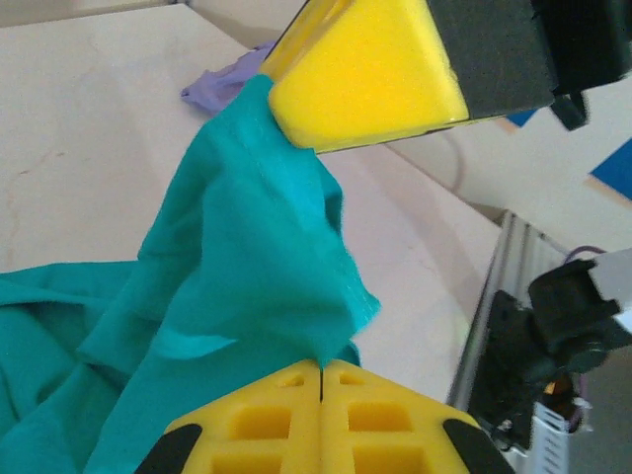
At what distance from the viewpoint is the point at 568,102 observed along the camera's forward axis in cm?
11.4

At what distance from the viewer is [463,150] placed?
660mm

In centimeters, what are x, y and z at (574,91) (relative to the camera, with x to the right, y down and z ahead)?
(7.3, -4.1, 10.9)

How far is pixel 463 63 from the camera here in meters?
0.08

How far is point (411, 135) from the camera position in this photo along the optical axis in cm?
8.6

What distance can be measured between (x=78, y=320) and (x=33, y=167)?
200 mm

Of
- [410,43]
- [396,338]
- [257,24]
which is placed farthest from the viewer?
[257,24]

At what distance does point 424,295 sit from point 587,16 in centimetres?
40.4

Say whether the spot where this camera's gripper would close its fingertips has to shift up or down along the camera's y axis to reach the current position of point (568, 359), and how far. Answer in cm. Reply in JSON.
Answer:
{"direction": "down", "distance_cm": 8.2}

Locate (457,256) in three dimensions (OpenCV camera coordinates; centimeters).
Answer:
(20.0, 2.8, 54.8)

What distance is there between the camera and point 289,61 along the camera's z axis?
0.10 m

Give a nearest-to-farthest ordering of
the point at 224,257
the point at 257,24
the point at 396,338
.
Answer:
the point at 224,257 → the point at 396,338 → the point at 257,24

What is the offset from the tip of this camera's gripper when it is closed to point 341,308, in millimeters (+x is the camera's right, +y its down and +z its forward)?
(4, -18, -4)

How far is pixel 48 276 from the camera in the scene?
0.32 meters

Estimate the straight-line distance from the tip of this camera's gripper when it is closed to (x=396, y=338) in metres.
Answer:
0.35

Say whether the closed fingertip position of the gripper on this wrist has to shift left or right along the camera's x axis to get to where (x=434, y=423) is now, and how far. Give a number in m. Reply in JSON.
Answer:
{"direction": "right", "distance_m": 0.018}

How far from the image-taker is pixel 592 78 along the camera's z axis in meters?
0.10

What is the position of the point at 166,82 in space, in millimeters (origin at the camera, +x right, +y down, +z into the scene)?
(-214, -219, 549)

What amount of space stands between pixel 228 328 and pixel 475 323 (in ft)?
1.45

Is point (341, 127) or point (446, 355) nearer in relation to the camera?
point (341, 127)

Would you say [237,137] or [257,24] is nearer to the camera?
[237,137]

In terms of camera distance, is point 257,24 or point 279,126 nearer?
point 279,126

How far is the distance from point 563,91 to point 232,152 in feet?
0.31

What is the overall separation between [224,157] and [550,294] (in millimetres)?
390

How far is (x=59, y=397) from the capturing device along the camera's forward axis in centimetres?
22.0

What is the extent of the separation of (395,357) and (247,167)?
0.36 metres

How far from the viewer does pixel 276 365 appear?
10.0 cm
